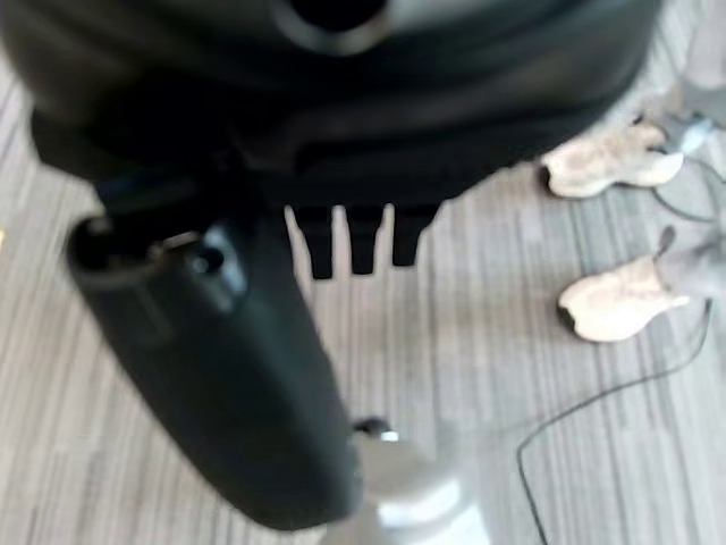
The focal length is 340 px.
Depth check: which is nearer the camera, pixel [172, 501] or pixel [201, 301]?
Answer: pixel [201, 301]
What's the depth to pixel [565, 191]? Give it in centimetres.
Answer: 67.7
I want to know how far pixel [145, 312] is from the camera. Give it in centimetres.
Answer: 6.8
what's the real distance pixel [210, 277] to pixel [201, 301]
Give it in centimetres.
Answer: 0.5
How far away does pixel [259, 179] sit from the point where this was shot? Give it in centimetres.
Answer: 6.2
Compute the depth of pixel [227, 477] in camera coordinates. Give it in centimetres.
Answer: 9.3
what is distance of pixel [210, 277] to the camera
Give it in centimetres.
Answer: 6.9
